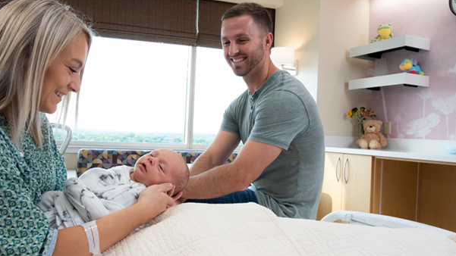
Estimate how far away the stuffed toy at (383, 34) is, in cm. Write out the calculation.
Opposite edges: (370, 41), (393, 36)
Actual size ≈ 22.9 cm
Size in pixels = √((393 - 370)² + (41 - 36)²) = 24 px
Focal length ≈ 350 px
Depth = focal length · actual size / size in pixels = 350 · 22.9 / 24 = 334.0 cm
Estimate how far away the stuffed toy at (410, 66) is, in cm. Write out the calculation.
Opposite edges: (399, 68), (423, 72)
Actual size ≈ 22.6 cm
Size in pixels = √((423 - 399)² + (72 - 68)²) = 24 px
Depth = focal length · actual size / size in pixels = 350 · 22.6 / 24 = 329.6 cm
